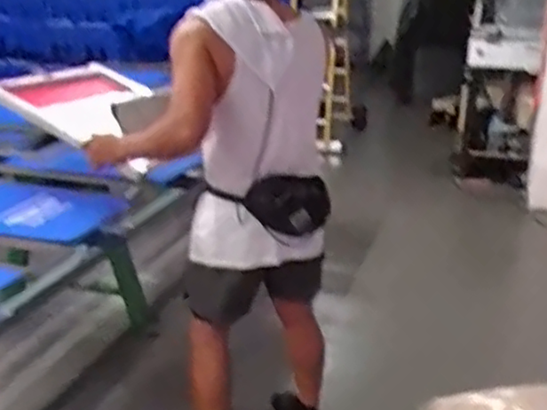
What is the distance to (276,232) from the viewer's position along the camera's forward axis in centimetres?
182.1

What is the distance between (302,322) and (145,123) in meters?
0.77

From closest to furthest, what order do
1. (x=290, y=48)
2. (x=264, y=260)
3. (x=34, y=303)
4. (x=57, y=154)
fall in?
(x=290, y=48), (x=264, y=260), (x=57, y=154), (x=34, y=303)

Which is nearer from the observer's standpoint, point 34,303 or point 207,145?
point 207,145

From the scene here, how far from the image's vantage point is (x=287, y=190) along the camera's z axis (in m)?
1.76

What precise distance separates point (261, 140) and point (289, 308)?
0.58m

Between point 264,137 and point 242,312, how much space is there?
539 millimetres

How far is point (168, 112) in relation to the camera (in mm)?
1695

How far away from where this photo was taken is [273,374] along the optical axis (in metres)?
2.17

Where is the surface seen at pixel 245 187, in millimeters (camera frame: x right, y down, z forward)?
(-72, -45, 1748)

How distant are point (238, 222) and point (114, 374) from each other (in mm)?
915

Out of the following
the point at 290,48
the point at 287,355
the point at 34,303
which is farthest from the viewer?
the point at 34,303

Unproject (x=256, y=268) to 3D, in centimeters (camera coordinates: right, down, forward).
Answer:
(-4.7, 17.2, 183.3)

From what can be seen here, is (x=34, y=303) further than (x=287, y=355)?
Yes

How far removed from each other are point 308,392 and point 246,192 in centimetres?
83.6

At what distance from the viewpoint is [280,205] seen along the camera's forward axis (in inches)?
69.79

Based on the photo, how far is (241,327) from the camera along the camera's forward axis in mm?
1974

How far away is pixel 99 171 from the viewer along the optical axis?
213.2 centimetres

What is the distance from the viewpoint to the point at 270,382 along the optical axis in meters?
2.18

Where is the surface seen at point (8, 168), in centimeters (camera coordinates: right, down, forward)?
(-94.4, -13.1, 244.0)

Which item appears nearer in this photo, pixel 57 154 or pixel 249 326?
pixel 249 326

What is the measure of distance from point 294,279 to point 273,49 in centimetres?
64.6

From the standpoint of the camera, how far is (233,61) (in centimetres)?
165.0
